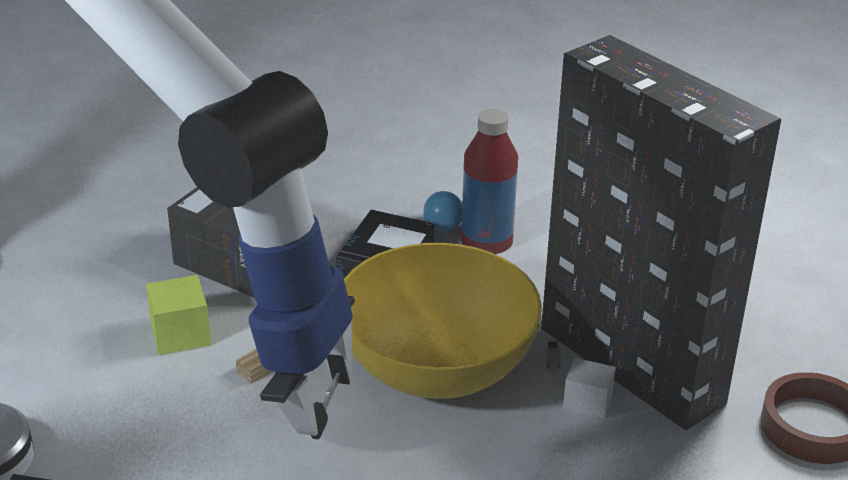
the key seen at <321, 408> vs the block seen at <589, 387>, which is further away

the block

the bowl seen at <441, 318> vs the surface at <324, 129>, which is further away

the bowl seen at <441, 318>

the surface at <358, 205> vs the surface at <598, 230>, which is further away

the surface at <358, 205>

